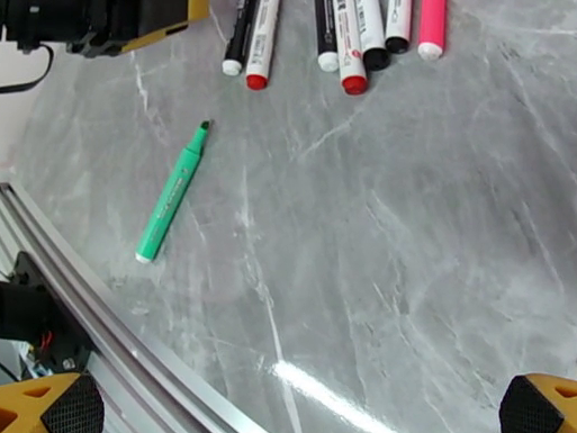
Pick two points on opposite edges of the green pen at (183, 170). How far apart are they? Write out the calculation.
Physical span ~ 12.2 cm
Edge pixels: (141, 261), (206, 121)
Span in the image = sqrt((206 - 141)**2 + (261 - 121)**2) = 154 px
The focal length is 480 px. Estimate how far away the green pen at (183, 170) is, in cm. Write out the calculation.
Depth = focal length * physical span / span in the image = 480 * 12.2 / 154 = 38.0 cm
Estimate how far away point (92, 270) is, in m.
0.417
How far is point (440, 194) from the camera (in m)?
0.259
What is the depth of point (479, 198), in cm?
24.5
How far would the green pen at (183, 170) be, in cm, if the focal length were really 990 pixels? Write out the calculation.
Depth = focal length * physical span / span in the image = 990 * 12.2 / 154 = 78.4 cm
